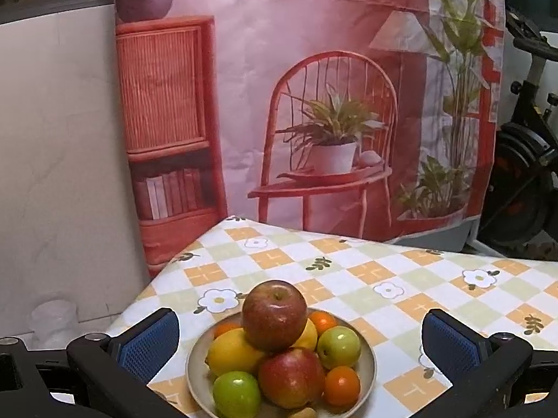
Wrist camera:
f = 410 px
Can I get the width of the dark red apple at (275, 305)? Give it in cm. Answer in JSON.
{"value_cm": 5.9}

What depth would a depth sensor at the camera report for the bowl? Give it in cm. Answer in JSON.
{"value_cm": 38.3}

